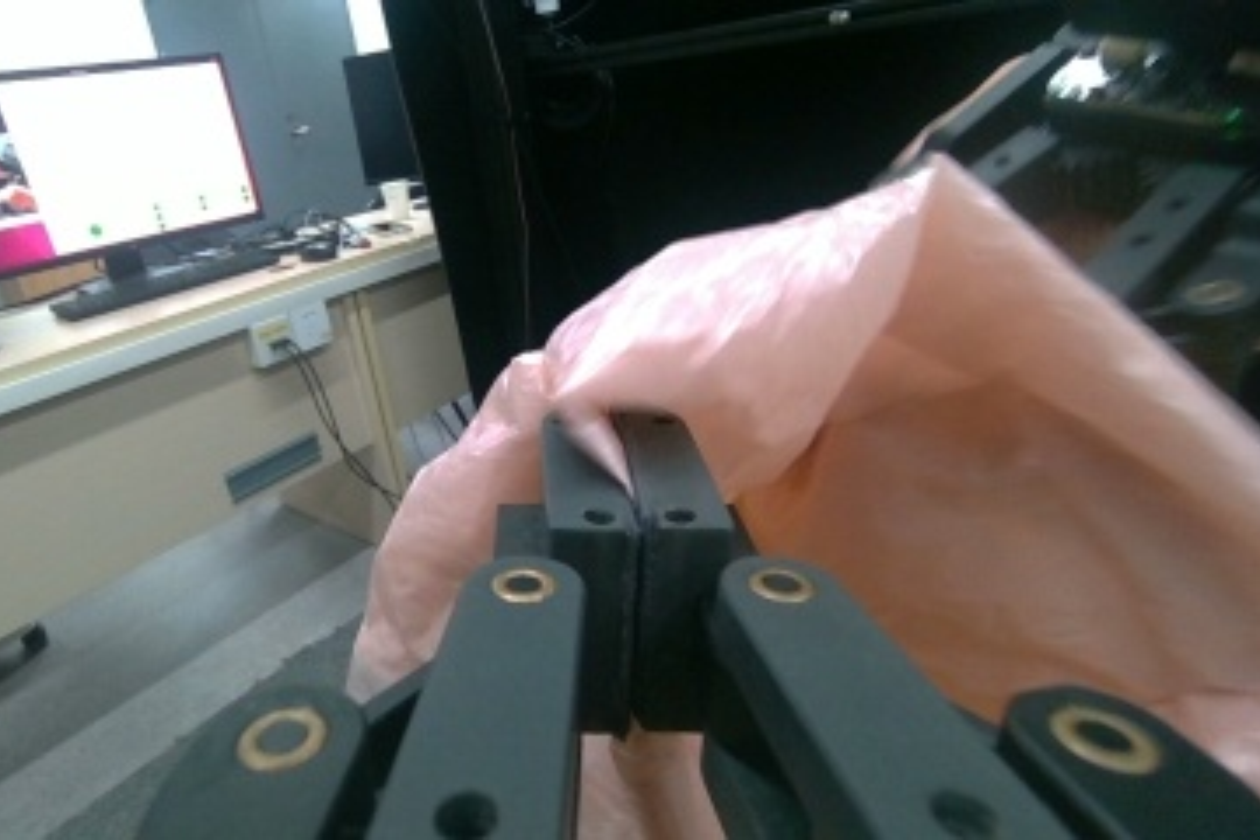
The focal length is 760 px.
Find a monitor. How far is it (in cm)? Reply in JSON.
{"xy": [82, 162], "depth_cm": 147.2}
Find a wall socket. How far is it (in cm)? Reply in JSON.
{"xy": [302, 327], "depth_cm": 148.7}
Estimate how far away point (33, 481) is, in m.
1.200
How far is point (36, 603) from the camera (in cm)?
124.8
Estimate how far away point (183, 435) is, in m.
1.372
